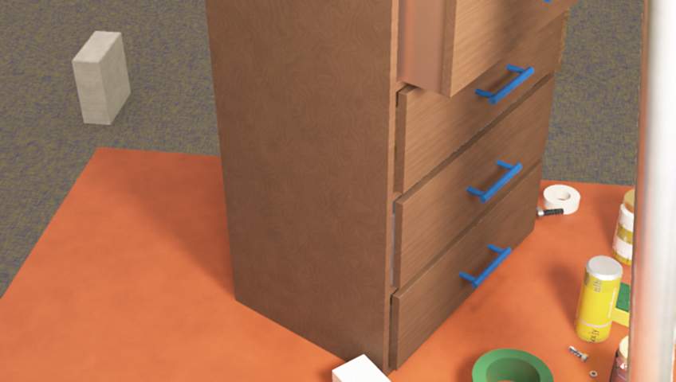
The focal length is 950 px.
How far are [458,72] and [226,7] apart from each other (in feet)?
1.064

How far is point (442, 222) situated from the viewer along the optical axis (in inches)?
51.72

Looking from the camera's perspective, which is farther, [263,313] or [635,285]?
[263,313]

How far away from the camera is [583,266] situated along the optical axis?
1.581 m

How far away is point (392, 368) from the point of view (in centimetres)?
137.8

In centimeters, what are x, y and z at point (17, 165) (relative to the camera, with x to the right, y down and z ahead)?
(-112.8, -9.1, 333.3)

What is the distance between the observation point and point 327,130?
46.84 inches

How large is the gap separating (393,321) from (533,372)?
21.3 cm

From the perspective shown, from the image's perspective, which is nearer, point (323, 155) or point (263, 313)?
point (323, 155)

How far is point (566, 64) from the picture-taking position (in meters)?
3.885

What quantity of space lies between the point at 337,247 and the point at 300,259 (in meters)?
0.090

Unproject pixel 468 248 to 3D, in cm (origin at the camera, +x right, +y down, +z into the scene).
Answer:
(19.7, 8.7, 142.7)

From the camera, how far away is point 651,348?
3.338 feet

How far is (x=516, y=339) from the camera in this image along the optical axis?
1.444 m

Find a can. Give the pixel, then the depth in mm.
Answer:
(598,298), 1381 mm

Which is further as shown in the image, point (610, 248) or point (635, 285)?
point (610, 248)

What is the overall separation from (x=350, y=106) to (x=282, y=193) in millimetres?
218

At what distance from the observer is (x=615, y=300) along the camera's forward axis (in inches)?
54.79
